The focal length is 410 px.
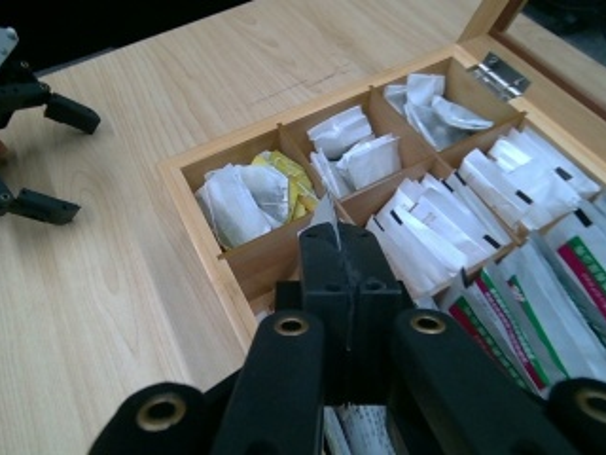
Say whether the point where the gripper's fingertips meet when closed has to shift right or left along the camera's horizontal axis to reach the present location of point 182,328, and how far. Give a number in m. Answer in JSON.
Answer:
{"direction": "left", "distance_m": 0.087}

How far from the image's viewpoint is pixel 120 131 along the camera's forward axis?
0.37 m

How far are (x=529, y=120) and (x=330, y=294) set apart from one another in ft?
0.79

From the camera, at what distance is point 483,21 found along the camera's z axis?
0.941 ft

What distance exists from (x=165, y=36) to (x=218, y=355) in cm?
35.6

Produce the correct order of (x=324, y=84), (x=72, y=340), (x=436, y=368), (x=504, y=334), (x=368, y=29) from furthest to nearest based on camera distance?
(x=368, y=29)
(x=324, y=84)
(x=72, y=340)
(x=504, y=334)
(x=436, y=368)

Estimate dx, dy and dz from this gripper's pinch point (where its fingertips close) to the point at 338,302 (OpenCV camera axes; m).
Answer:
(-0.001, 0.008, -0.033)

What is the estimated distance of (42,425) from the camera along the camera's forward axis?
24.2 centimetres

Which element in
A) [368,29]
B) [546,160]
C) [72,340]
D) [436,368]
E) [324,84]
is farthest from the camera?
[368,29]

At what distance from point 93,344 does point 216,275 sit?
0.12m

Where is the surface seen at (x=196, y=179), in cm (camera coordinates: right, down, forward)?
(-6.6, -3.0, 25.4)

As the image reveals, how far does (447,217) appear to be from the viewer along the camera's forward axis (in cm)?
22.8

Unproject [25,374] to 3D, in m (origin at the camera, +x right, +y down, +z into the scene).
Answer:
(-0.177, 0.094, 0.258)

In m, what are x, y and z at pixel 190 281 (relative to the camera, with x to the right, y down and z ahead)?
(-0.079, 0.038, 0.289)

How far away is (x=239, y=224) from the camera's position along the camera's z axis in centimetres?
23.8

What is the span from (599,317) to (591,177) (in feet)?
0.32

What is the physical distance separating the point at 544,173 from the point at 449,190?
0.179ft

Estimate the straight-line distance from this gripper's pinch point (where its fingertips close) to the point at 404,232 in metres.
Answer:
0.12

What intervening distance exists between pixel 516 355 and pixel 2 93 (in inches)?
14.88

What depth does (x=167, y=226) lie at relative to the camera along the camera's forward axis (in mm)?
315

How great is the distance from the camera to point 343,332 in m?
0.08

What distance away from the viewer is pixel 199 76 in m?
0.41

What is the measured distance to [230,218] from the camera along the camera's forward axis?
0.791 feet

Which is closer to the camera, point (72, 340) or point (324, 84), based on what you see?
point (72, 340)

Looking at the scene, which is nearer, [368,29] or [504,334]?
[504,334]

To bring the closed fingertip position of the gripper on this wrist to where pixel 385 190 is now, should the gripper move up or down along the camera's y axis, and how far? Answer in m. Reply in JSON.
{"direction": "up", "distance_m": 0.028}

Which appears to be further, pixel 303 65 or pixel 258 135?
pixel 303 65
